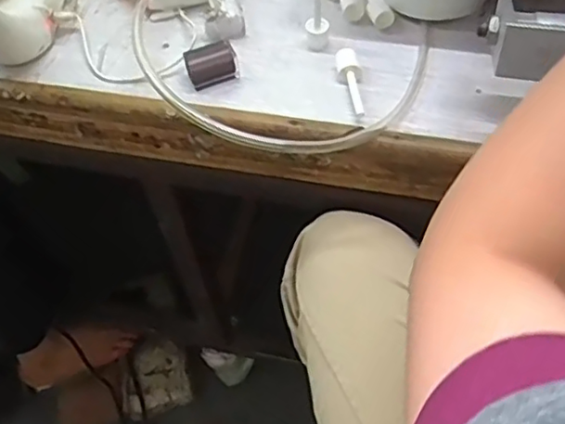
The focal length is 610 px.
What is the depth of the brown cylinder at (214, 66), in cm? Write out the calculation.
Edges: (186, 71), (236, 54)
Actual size: about 4.2 cm
Size in the image = sqrt((236 - 186)^2 + (71 - 54)^2) = 53 px
Distance = focal length * actual size / size in the image = 610 * 4.2 / 53 = 48.3 cm
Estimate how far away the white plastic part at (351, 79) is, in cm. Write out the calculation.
Edges: (343, 47), (358, 118)
Actual size: about 5.6 cm
Size in the image = sqrt((358 - 343)^2 + (118 - 47)^2) = 73 px
Distance = focal length * actual size / size in the image = 610 * 5.6 / 73 = 46.8 cm
